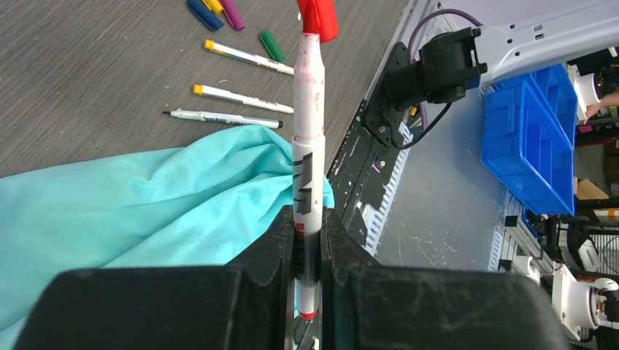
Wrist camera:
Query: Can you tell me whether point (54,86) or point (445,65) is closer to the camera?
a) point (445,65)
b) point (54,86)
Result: b) point (54,86)
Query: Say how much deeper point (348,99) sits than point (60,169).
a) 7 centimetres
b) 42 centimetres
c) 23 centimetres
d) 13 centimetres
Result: c) 23 centimetres
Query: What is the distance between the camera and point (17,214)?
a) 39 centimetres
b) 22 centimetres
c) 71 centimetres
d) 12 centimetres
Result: b) 22 centimetres
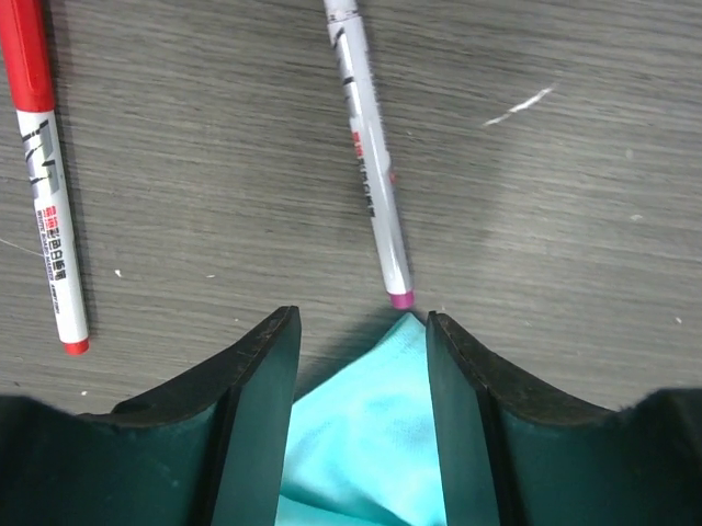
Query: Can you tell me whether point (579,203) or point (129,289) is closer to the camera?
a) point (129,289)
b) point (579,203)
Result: b) point (579,203)
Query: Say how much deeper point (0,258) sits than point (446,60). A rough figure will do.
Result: 4 centimetres.
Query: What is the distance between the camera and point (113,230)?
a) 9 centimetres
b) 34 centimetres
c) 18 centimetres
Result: c) 18 centimetres
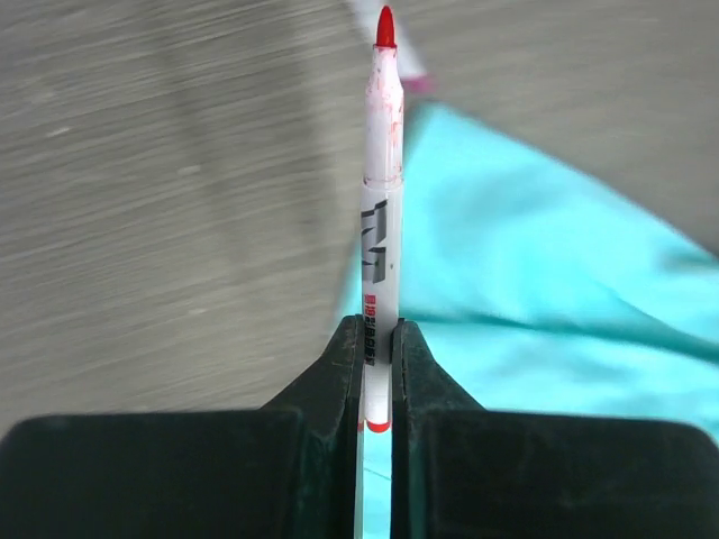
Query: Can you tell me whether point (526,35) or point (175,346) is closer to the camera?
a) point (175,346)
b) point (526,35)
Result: b) point (526,35)
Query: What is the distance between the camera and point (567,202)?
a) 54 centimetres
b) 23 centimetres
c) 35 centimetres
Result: b) 23 centimetres
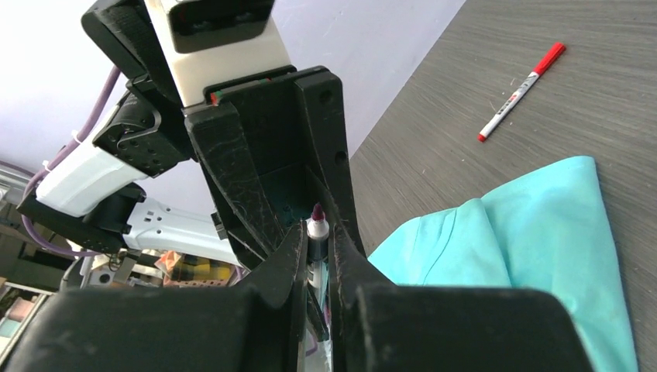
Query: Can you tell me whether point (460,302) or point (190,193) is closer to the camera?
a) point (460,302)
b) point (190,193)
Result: a) point (460,302)
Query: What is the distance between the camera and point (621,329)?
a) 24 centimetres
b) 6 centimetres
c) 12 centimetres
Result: a) 24 centimetres
